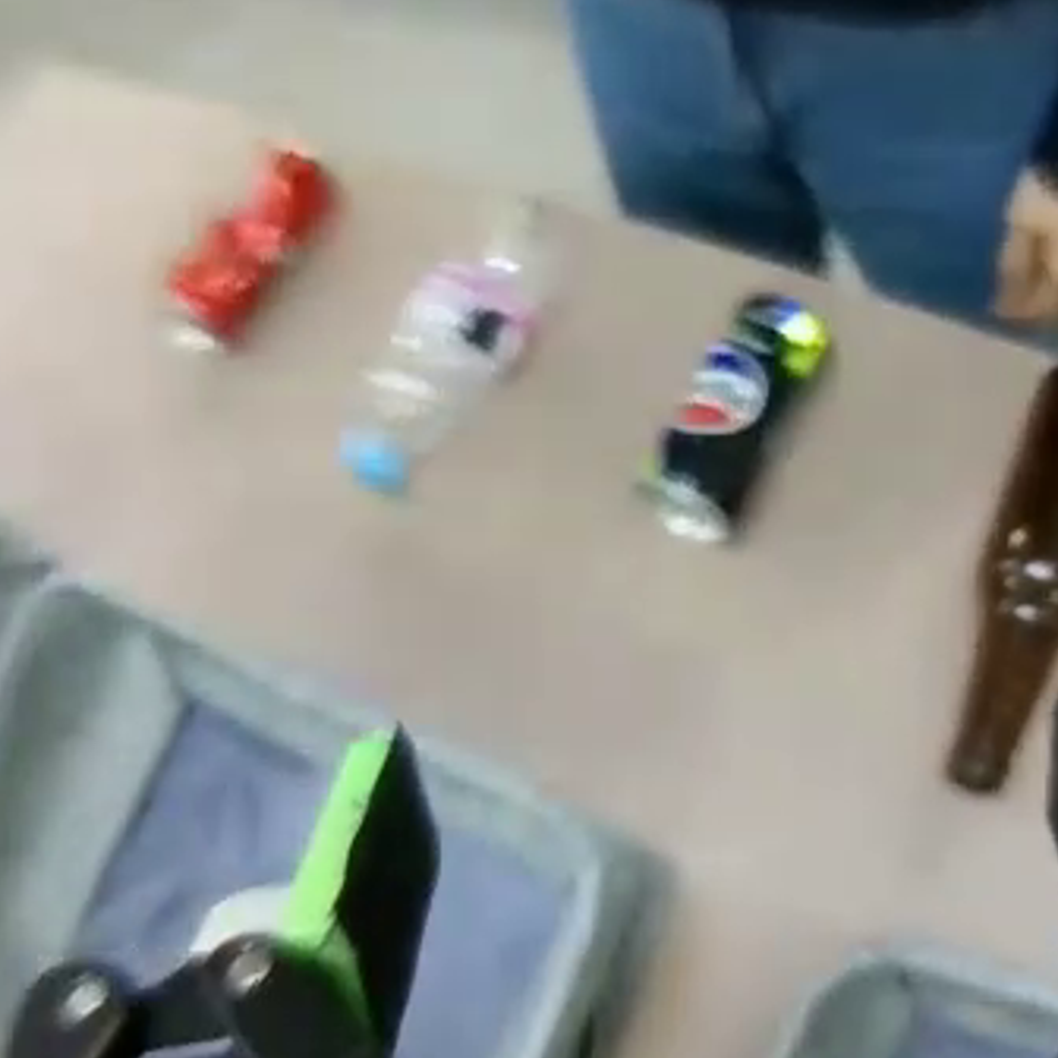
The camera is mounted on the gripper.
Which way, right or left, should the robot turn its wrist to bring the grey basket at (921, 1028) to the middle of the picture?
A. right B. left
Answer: A.
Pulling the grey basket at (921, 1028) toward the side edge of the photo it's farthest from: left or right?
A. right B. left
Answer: B.
